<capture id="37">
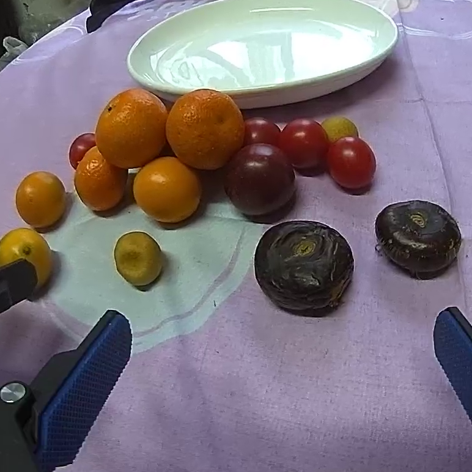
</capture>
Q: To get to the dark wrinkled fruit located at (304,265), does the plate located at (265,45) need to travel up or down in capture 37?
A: Down
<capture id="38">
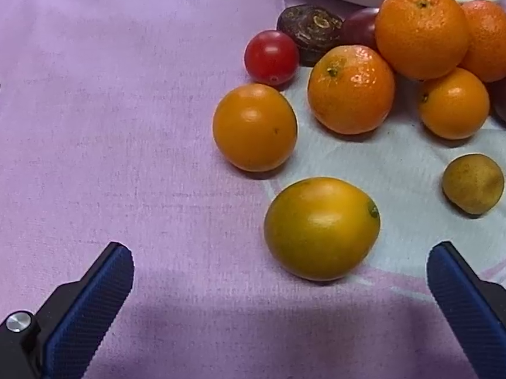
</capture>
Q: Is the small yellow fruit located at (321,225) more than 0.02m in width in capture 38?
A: Yes
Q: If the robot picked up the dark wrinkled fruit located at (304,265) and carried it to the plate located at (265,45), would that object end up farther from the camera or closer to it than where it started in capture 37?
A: Farther
